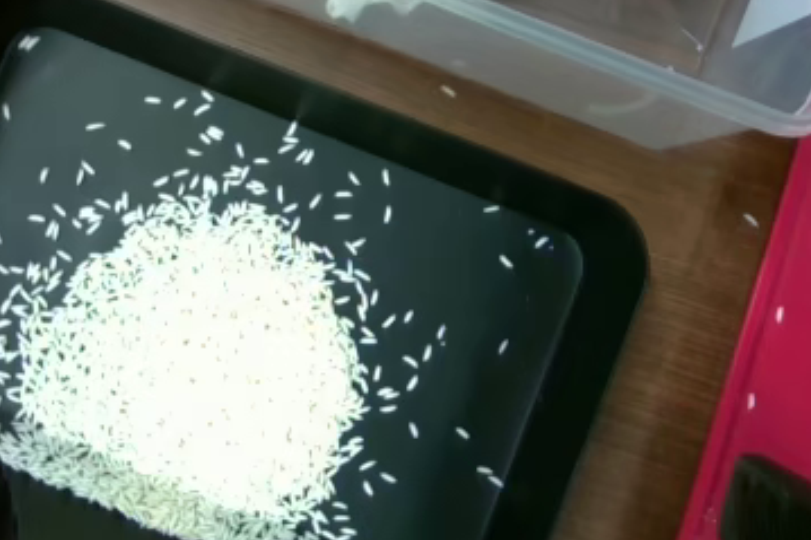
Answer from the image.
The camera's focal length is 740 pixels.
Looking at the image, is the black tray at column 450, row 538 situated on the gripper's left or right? Horizontally, the black tray at column 450, row 538 is offset from the gripper to the right.
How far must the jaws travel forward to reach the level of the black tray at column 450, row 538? Counting only the direction the gripper points, the black tray at column 450, row 538 is ahead of the jaw tips by 13.2cm.
